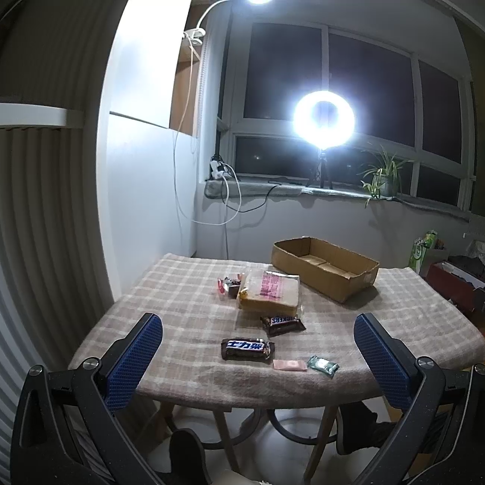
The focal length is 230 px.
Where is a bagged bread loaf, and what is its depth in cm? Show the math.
Location: (269, 293)
Opposite edges: (240, 288), (299, 298)
Apparent size = √((299 − 240)² + (298 − 288)²) = 60 px
True size ≈ 10.4 cm
Depth = focal length × true size / apparent size = 230 × 10.4 / 60 = 39.9 cm
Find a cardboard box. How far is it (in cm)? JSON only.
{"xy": [315, 268], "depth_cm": 49.9}
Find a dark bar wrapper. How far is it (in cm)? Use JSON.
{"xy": [276, 325], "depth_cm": 36.7}
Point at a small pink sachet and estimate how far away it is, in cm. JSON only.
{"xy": [278, 364], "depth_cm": 29.7}
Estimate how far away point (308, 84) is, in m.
1.414
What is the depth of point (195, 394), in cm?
23.9
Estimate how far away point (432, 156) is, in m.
1.493
